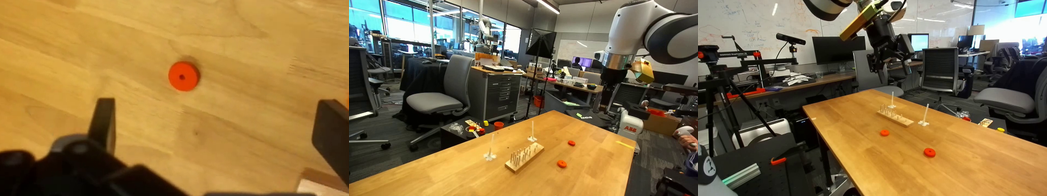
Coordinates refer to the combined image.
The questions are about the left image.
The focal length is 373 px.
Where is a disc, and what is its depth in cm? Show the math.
Position in the image: (184, 75)
Edge pixels: (168, 71), (198, 81)
Size in pixels = √((198 - 168)² + (81 - 71)²) = 32 px
Actual size ≈ 3.7 cm
Distance = focal length · actual size / size in pixels = 373 · 3.7 / 32 = 43.1 cm
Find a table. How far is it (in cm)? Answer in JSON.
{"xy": [239, 26], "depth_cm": 41.1}
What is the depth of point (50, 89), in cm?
54.0
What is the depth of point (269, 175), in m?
0.451
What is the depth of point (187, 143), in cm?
47.9
